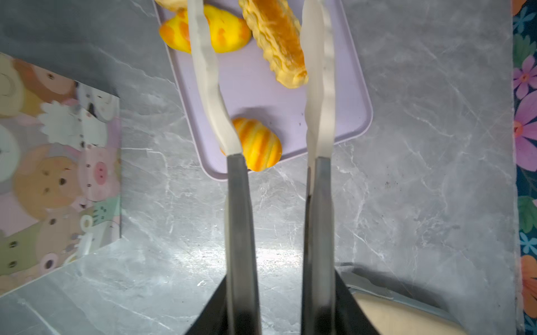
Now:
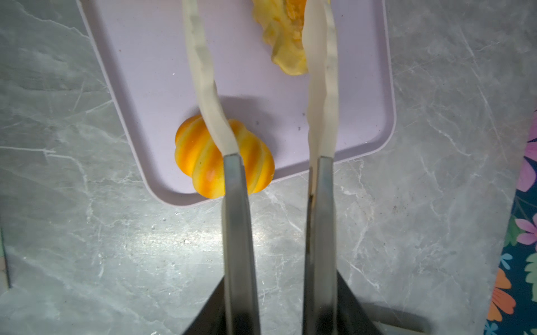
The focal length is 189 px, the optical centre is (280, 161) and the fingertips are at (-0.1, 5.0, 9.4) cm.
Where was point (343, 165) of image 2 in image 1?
[336, 149]
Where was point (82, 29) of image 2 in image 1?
[172, 79]
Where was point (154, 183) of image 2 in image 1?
[206, 166]
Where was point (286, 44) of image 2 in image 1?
[283, 69]
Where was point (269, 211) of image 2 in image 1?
[282, 186]
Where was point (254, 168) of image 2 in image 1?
[265, 151]
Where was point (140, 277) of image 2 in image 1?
[194, 235]
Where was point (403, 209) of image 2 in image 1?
[395, 184]
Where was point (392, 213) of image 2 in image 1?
[385, 188]
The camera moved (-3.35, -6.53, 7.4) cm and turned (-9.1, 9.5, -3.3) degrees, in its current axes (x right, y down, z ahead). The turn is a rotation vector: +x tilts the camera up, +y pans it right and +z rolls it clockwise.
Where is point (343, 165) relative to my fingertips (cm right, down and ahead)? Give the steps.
Match in image 1: (336, 149)
Lens distortion: small
With the camera's turn undone = (336, 149) rotated by (9.1, -9.5, 3.3) degrees = (305, 122)
Shift in y = 122 - 165 = -43 px
Pixels from centre = 122 - 161 = -39 px
Depth = (focal length * move down - pixels from centre * move ahead) / shift = (189 * (-6.53) - (-39) * 7.4) / (-43) = (-1234.17 - (-288.6)) / (-43) = -945.57 / (-43) = 22.0 cm
Right of the camera = (x - centre x) * depth / focal length = (343 - 280) * 22.0 / 189 = 7.3 cm
Down from the camera = (y - centre y) * depth / focal length = (165 - 161) * 22.0 / 189 = 0.5 cm
From the fingertips = (right, down, depth) - fingertips = (7.3, 0.5, 22.0) - (-0.1, 5.0, 9.4) = (7.4, -4.5, 12.6) cm
Would the fingertips close on that exact spot? no
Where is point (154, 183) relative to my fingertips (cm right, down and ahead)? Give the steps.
Match in image 1: (206, 166)
Lens distortion: small
With the camera's turn undone = (206, 166) rotated by (9.1, -9.5, 3.3) degrees = (167, 129)
Shift in y = 129 - 183 = -54 px
Pixels from centre = 129 - 161 = -32 px
Depth = (focal length * move down - pixels from centre * move ahead) / shift = (189 * (-6.53) - (-32) * 7.4) / (-54) = (-1234.17 - (-236.8)) / (-54) = -997.37 / (-54) = 18.5 cm
Right of the camera ~ -12.5 cm
Down from the camera ~ 2.0 cm
From the fingertips = (right, down, depth) - fingertips = (-12.5, 2.0, 18.5) - (-0.1, 5.0, 9.4) = (-12.4, -3.0, 9.1) cm
Would the fingertips close on that exact spot? no
